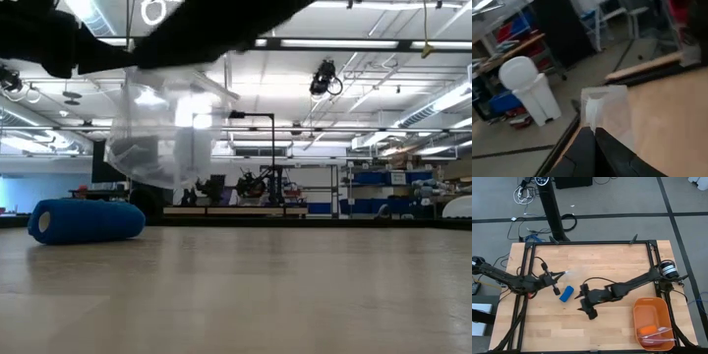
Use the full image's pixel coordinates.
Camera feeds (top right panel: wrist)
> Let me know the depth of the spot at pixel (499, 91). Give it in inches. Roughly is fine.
130
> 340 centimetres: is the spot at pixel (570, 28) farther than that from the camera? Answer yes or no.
yes
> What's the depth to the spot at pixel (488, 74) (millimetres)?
3517
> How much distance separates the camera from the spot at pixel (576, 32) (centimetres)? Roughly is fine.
459
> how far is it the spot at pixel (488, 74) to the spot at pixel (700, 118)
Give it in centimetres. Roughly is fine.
359
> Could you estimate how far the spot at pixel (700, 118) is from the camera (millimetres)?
452
